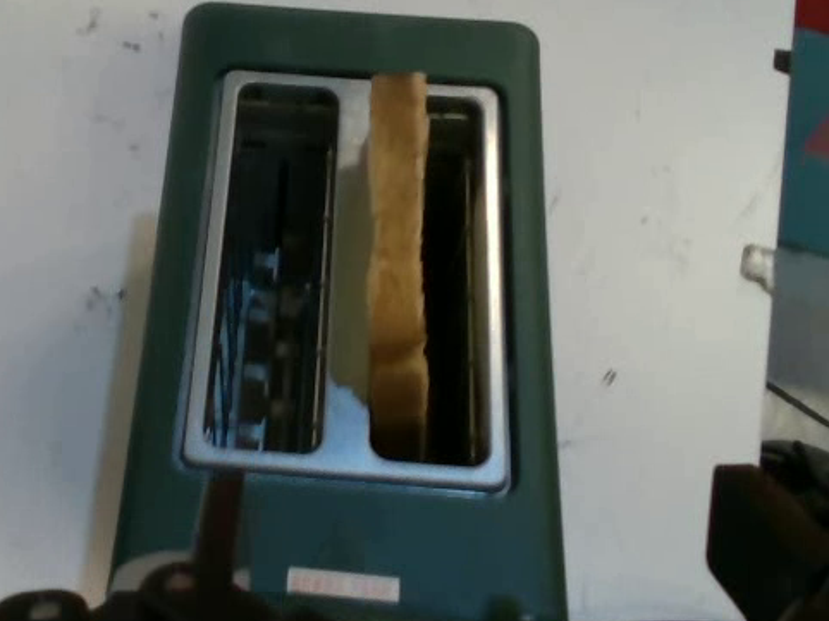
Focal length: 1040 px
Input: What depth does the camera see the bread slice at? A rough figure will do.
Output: Looks like 28 centimetres.
